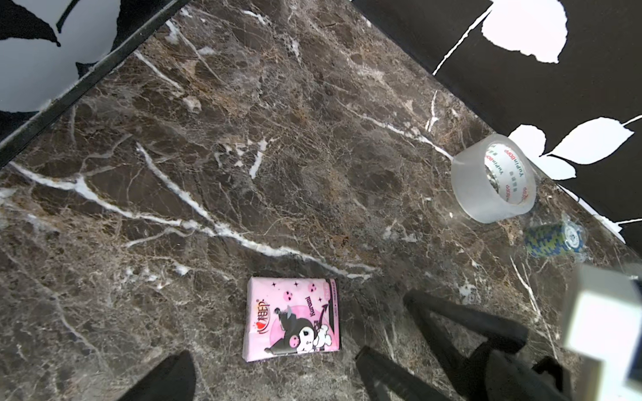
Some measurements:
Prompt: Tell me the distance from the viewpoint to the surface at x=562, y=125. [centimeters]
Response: ~40.8 centimeters

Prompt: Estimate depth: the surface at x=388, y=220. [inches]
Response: ~12.2 inches

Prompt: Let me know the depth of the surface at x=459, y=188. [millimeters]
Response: ~350 millimeters

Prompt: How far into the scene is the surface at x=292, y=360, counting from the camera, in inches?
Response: ~9.4 inches

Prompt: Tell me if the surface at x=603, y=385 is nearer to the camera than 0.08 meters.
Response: no

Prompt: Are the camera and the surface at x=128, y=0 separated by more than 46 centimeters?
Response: no

